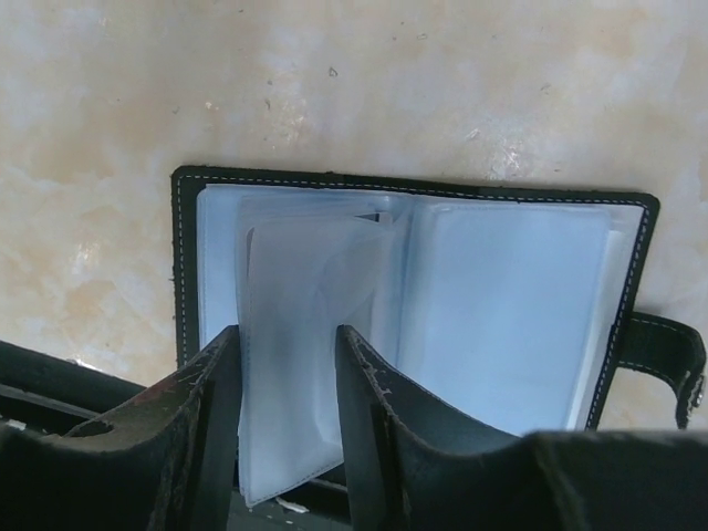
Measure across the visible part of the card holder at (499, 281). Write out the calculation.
Real size ≈ 15.9 cm
Edge pixels: (179, 336), (625, 327)
Size in the image = sqrt((625 - 179)^2 + (336 - 327)^2) = 446 px
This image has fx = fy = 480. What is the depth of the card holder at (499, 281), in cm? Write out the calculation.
Distance = focal length * real size / size in the image = 480 * 15.9 / 446 = 17.1 cm
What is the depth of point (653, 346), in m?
0.162
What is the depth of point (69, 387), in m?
0.201
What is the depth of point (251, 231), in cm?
14.9
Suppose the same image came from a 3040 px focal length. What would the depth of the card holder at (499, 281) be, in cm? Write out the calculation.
Distance = focal length * real size / size in the image = 3040 * 15.9 / 446 = 108.4 cm
